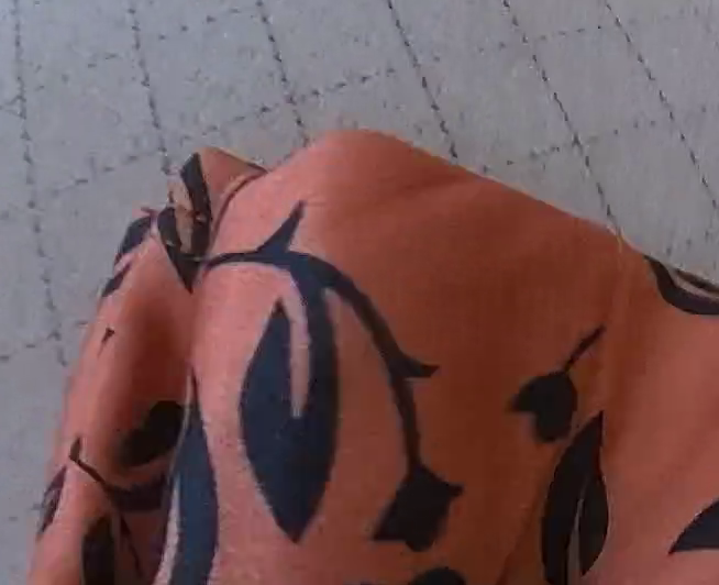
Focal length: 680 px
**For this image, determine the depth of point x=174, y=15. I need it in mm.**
around 190 mm

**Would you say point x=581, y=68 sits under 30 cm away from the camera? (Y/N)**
Y

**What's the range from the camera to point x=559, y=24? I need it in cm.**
around 19.0 cm

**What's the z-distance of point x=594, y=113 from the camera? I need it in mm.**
around 179 mm

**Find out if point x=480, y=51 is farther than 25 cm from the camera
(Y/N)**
N

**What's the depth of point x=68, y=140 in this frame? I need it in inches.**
around 7.0 in

